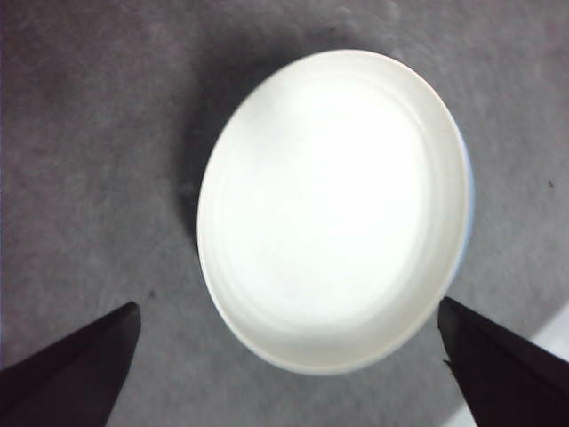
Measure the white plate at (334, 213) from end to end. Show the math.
Physical size ≈ 20.7 cm
Edge pixels: (261, 356), (406, 66)
Size in the image = √((406 − 261)² + (356 − 66)²) = 324 px
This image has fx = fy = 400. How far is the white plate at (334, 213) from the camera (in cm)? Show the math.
Depth = focal length × physical size / size in the image = 400 × 20.7 / 324 = 25.6 cm
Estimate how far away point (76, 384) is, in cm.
9.2
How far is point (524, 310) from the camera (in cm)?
37.8
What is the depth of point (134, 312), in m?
0.120
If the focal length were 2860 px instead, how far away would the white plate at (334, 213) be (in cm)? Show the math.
Depth = focal length × physical size / size in the image = 2860 × 20.7 / 324 = 182.7 cm
